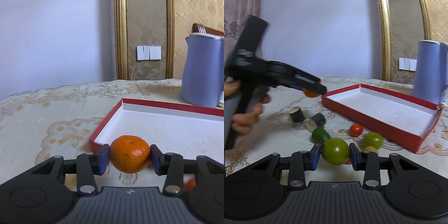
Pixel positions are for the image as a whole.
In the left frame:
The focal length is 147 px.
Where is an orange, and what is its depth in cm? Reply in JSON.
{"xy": [130, 156], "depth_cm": 12.2}
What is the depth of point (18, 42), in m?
0.63
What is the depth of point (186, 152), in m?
0.27
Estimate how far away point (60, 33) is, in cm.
72.0
